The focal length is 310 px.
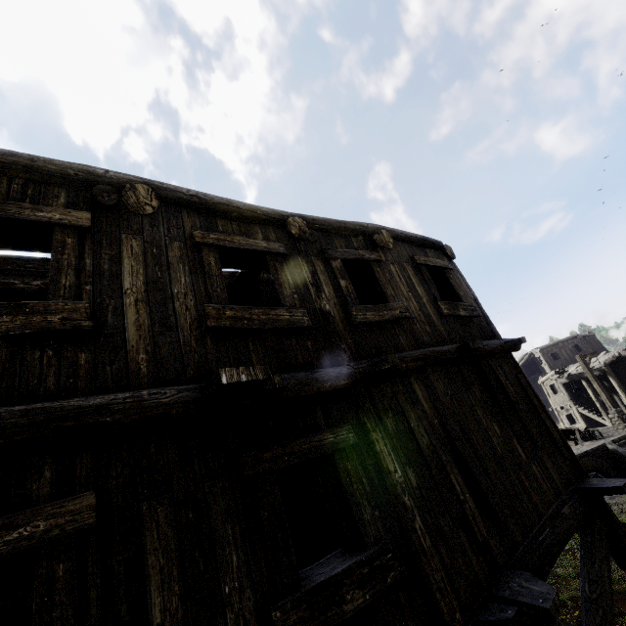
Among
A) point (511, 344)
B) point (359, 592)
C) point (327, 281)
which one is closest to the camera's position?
point (359, 592)

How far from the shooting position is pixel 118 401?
2514 mm

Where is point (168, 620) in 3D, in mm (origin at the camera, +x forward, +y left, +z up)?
(2115, 975, -2079)

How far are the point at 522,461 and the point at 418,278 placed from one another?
3.58 meters

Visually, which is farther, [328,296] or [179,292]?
[328,296]

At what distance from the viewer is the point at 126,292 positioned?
3188mm

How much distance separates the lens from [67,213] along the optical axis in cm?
321

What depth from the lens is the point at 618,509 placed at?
1314 centimetres

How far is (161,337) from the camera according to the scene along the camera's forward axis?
311 cm

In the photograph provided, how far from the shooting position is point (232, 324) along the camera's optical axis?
3.53 metres

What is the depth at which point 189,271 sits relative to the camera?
12.2 ft

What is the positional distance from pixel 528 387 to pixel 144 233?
23.8 feet

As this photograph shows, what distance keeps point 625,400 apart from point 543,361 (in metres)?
14.5

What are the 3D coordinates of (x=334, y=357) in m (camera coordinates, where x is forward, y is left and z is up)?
(4.17, -0.28, -0.59)

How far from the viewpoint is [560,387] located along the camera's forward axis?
29.2m

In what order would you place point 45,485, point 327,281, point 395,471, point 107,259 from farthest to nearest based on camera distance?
1. point 327,281
2. point 395,471
3. point 107,259
4. point 45,485

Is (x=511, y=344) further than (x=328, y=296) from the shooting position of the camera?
Yes

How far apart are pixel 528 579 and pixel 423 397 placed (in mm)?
2152

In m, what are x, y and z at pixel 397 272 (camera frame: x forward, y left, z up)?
(6.07, -1.64, 0.79)

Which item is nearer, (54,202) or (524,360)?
(54,202)

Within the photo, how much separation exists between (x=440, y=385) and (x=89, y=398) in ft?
14.7

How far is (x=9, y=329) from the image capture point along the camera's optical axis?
96.8 inches

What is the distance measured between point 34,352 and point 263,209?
3.46m
